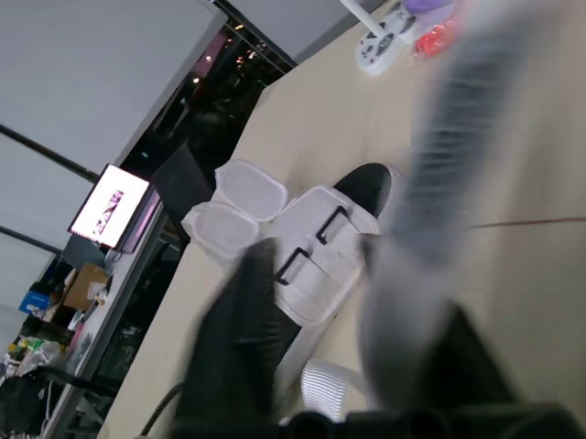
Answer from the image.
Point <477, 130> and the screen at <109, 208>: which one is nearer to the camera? Point <477, 130>.
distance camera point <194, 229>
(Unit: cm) 35.6 centimeters.
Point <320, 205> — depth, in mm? 299 millimeters.
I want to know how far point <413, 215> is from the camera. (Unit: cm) 8.6 centimeters.
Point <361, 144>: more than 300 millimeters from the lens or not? Yep.
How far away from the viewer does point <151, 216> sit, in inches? 52.2 inches.
